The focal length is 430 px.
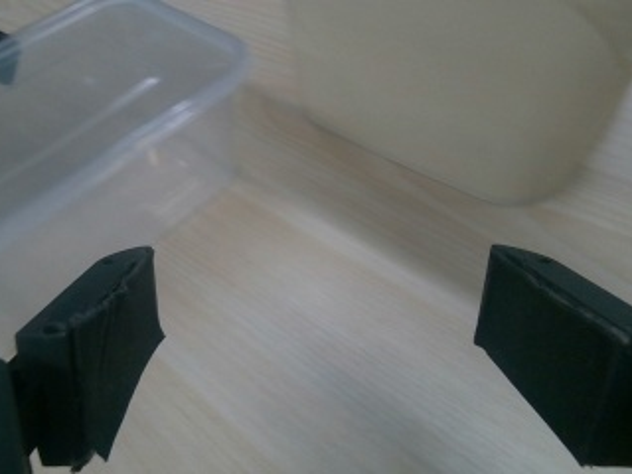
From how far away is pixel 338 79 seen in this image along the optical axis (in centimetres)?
20.2

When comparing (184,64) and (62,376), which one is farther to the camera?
(184,64)

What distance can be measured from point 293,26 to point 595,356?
18.2 cm

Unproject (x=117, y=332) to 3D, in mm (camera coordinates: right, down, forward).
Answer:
(-36, 17, 73)

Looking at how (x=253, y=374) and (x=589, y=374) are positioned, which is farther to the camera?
(x=253, y=374)

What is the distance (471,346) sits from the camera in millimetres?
162

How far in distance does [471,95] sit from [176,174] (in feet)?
0.40

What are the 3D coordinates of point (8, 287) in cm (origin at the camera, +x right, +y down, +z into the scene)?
(-11.6, 1.9, 15.1)

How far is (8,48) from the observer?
7.20 inches

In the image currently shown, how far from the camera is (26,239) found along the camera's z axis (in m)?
0.14

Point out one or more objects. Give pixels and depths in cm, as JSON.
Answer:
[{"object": "tub", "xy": [38, 149], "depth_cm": 21.6}, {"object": "bin", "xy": [463, 89], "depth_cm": 16.5}]

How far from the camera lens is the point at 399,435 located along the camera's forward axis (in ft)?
0.48

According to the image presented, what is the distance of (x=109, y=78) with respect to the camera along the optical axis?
0.729 feet

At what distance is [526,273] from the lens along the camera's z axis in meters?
0.08

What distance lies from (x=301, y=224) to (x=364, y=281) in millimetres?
41

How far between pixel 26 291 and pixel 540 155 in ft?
0.68

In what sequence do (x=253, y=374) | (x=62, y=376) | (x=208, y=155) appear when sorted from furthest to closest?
(x=208, y=155) > (x=253, y=374) > (x=62, y=376)

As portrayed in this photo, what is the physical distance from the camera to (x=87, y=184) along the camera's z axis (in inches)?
5.83
